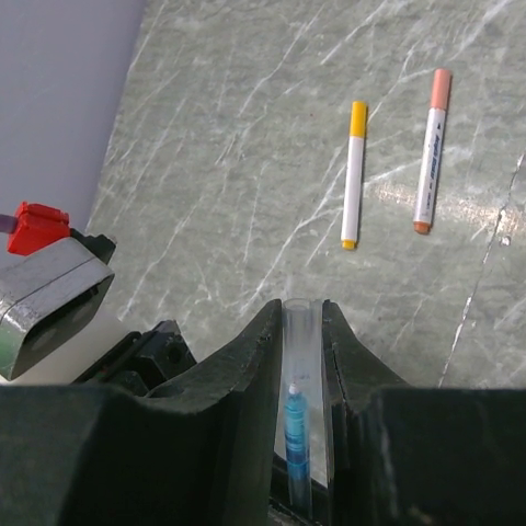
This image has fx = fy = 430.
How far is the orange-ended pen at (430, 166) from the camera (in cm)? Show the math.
Actual size ≈ 12.4 cm
Edge pixels: (421, 233), (444, 70)
Size in the image = √((444 − 421)² + (233 − 70)²) = 165 px
Distance from the camera = focal length × actual size ÷ size in the image = 430 × 12.4 ÷ 165 = 32.3 cm
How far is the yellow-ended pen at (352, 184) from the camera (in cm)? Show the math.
Actual size ≈ 12.4 cm
Edge pixels: (348, 249), (359, 100)
Size in the image = √((359 − 348)² + (249 − 100)²) = 149 px
Distance from the camera = focal length × actual size ÷ size in the image = 430 × 12.4 ÷ 149 = 35.8 cm
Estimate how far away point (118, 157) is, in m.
0.555
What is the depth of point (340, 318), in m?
0.126
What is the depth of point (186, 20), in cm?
50.4
